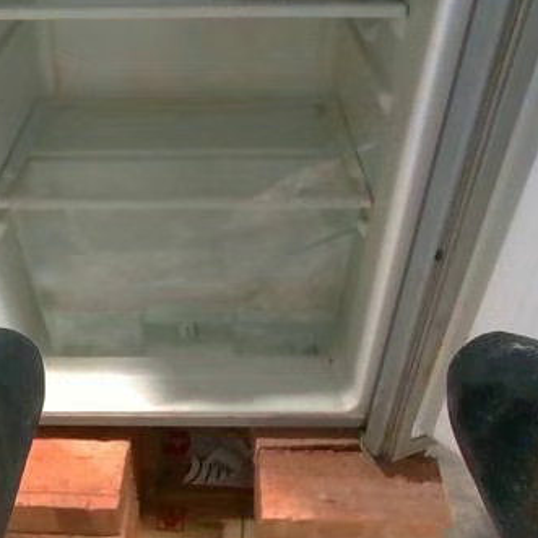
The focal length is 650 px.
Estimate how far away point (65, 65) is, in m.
0.797
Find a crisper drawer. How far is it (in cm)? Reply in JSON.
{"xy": [246, 280], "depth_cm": 72.1}
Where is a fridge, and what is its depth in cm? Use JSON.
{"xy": [246, 207], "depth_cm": 65.4}
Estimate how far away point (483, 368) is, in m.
0.089
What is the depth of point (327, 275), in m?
0.712
